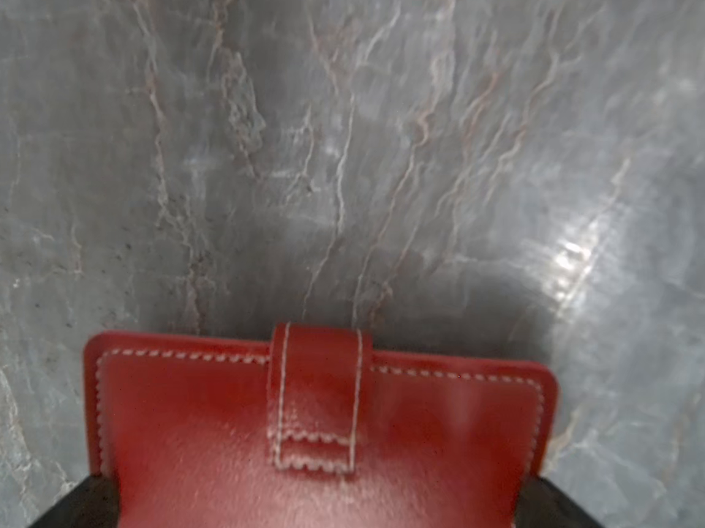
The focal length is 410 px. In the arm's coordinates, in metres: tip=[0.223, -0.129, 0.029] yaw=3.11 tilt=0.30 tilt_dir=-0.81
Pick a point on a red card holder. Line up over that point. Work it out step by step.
Red card holder: at (316, 465)
Going straight down, the gripper lands at: (313, 496)
Gap right in the picture ≈ 0.001 m
Gap up in the picture ≈ 0.009 m
Picture right, in the arm's axes = (cos(yaw), sin(yaw)) = (cos(3.11), sin(3.11)) = (-1.000, 0.032)
Picture up, in the arm's axes = (-sin(yaw), cos(yaw)) = (-0.032, -1.000)
Move = gap right × picture right + gap up × picture up = 0.001 × (-1.000, 0.032) + 0.009 × (-0.032, -1.000) = (-0.001, -0.009) m
Target = tip + move = (0.223, -0.129) + (-0.001, -0.009) = (0.222, -0.138) m
Length of the move = √((-0.001)² + (-0.009)²) = 0.009 m
Lined up already (within 0.02 m)? 0.009 < 0.02, so yes
